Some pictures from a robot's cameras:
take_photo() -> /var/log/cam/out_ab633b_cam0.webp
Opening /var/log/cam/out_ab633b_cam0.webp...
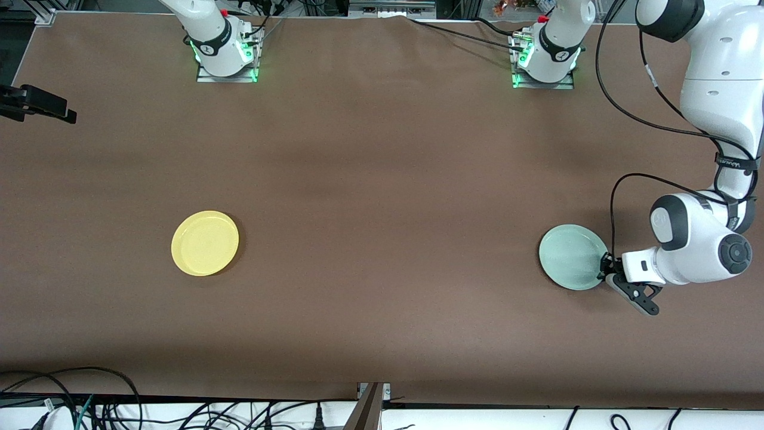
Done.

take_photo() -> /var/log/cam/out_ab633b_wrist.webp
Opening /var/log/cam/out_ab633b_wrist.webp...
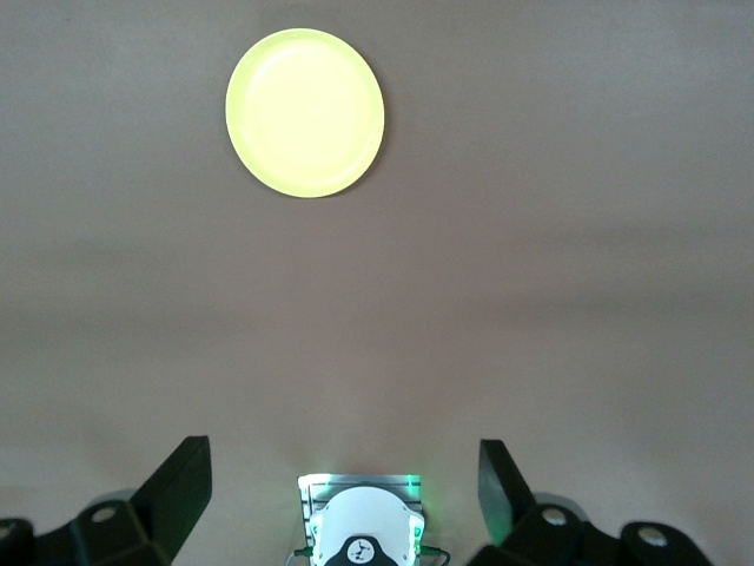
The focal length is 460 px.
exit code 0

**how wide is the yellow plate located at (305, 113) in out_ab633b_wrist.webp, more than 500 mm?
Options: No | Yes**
No

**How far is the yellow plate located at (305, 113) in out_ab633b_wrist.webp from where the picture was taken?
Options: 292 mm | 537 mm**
537 mm

